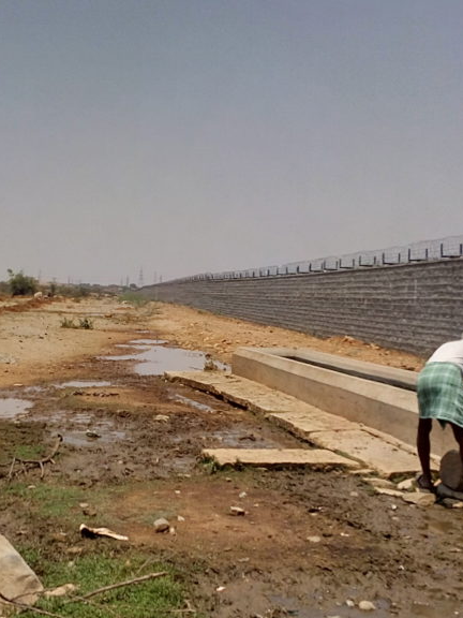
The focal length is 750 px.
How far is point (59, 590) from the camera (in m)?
4.172
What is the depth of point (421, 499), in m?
6.434
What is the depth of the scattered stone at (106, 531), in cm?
522.7
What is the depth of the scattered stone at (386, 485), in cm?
698.4
